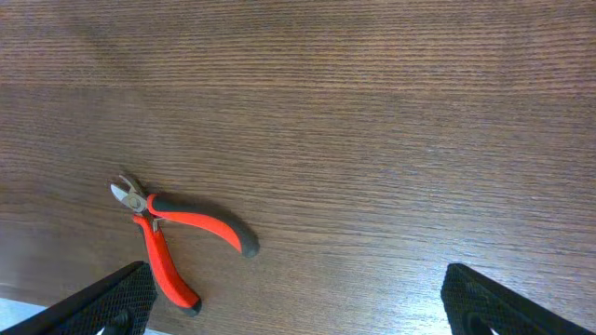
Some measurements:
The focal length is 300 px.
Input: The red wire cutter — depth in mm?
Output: 206
